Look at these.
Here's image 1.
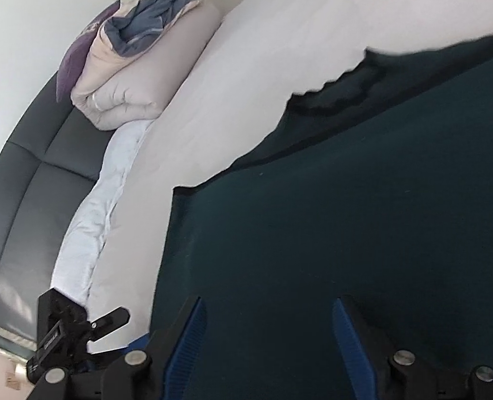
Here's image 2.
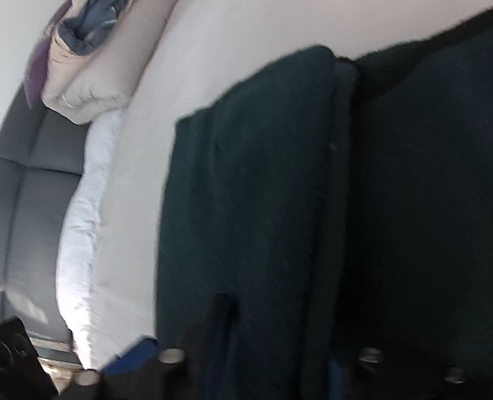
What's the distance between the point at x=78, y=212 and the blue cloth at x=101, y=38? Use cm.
67.3 centimetres.
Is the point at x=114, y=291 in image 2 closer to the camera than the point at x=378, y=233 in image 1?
No.
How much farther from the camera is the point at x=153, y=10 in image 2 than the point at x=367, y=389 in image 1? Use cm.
93.8 centimetres.
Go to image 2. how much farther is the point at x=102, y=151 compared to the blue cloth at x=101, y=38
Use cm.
20.4 centimetres.
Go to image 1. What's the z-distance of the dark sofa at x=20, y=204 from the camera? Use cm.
110.3 centimetres.
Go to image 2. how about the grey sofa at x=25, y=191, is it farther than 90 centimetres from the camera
Yes.
